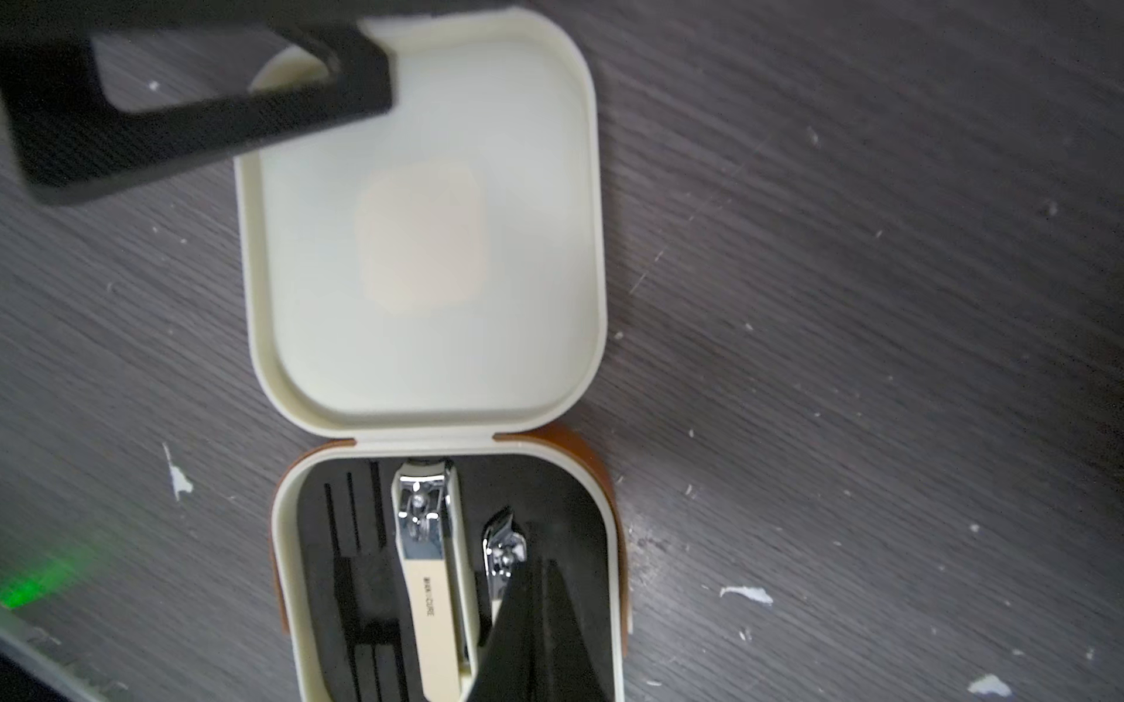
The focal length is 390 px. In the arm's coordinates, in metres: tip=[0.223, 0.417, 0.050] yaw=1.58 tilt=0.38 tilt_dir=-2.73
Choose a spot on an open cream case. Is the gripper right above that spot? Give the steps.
Open cream case: pixel (523, 182)
Going straight down, the gripper lands at: (565, 515)
Offset right in the image ≈ -0.013 m
Offset up in the image ≈ 0.094 m
Image right, in the arm's axes = (cos(yaw), sin(yaw)) = (cos(1.58), sin(1.58)) = (-0.009, 1.000)
Image up, in the arm's axes = (-sin(yaw), cos(yaw)) = (-1.000, -0.009)
Move = offset right × image right + offset up × image up = -0.013 × (-0.009, 1.000) + 0.094 × (-1.000, -0.009) = (-0.094, -0.014) m
New position = tip + move = (0.223, 0.417) + (-0.094, -0.014) = (0.129, 0.403) m
Length of the move = √((-0.094)² + (-0.014)²) = 0.095 m
Lined up (within 0.02 m)? 0.095 ≥ 0.02, so no
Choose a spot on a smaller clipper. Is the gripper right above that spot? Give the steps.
Smaller clipper: pixel (502, 547)
Going straight down, the gripper lands at: (565, 515)
Offset right in the image ≈ -0.019 m
Offset up in the image ≈ -0.010 m
Image right, in the arm's axes = (cos(yaw), sin(yaw)) = (cos(1.58), sin(1.58)) = (-0.009, 1.000)
Image up, in the arm's axes = (-sin(yaw), cos(yaw)) = (-1.000, -0.009)
Move = offset right × image right + offset up × image up = -0.019 × (-0.009, 1.000) + (-0.010) × (-1.000, -0.009) = (0.010, -0.019) m
New position = tip + move = (0.223, 0.417) + (0.010, -0.019) = (0.233, 0.398) m
Length of the move = √(0.010² + (-0.019)²) = 0.021 m
Lined up (within 0.02 m)? 0.021 ≥ 0.02, so no
